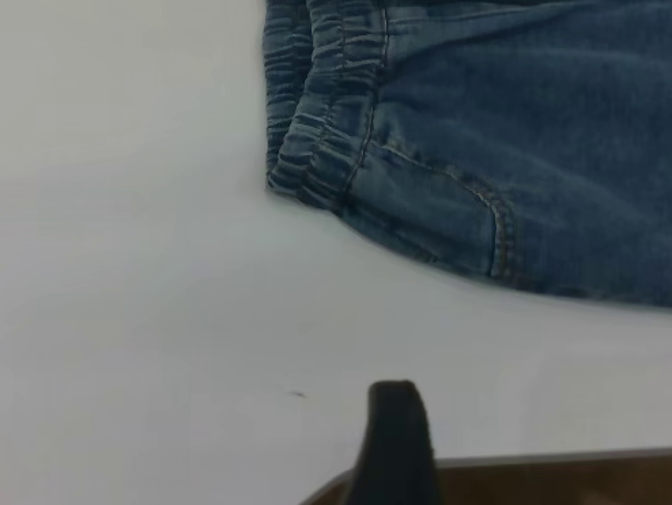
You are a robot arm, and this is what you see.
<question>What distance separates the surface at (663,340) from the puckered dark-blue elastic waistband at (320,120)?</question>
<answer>21.2 cm</answer>
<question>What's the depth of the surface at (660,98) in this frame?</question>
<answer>48.3 cm</answer>
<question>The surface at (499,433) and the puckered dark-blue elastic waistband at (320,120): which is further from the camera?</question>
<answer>the puckered dark-blue elastic waistband at (320,120)</answer>
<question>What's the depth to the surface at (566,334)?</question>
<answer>42.8 cm</answer>
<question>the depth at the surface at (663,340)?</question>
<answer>42.8 cm</answer>
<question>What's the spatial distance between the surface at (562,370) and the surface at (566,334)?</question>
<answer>2.1 cm</answer>
